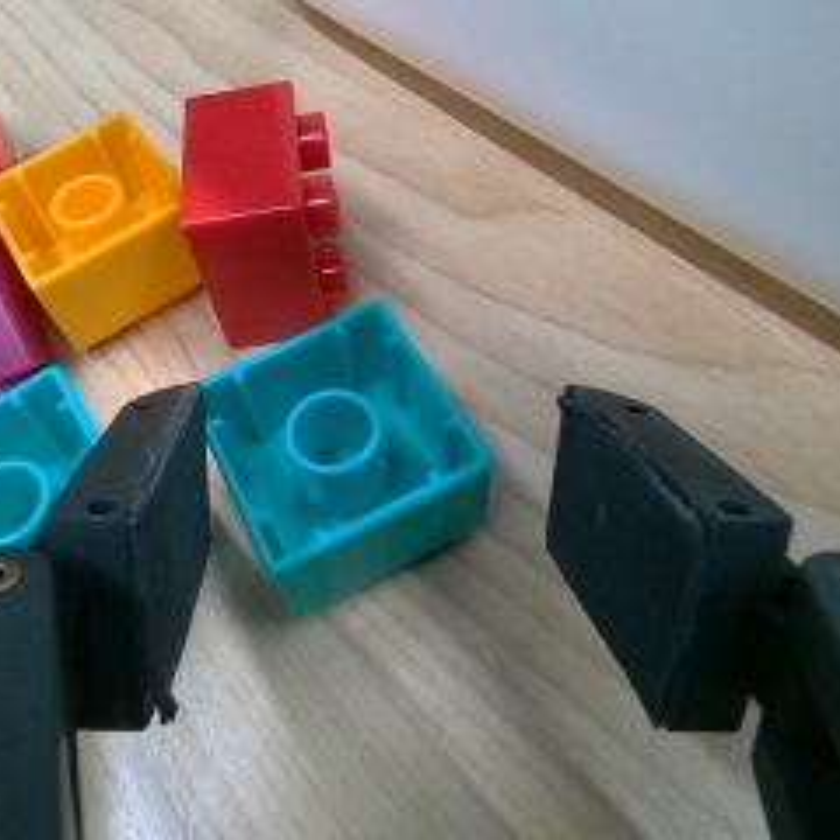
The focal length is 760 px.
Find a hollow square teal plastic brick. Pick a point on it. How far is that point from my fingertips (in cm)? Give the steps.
Where the fingertips would meet: pixel (380, 464), depth ≈ 11.2 cm
Hollow square teal plastic brick: pixel (330, 418), depth ≈ 10.4 cm
Forward = object depth - fingertip depth = 10.4 - 11.2 = -0.8 cm
Right of the fingertips ≈ -0.7 cm
Down from the fingertips ≈ -0.7 cm
Distance = √(forward² + right² + down²) = √((-0.8)² + (-0.7)² + (-0.7)²) = 1.3 cm
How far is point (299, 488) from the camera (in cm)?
10.6
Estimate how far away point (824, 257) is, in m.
0.108
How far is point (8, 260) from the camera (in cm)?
13.7
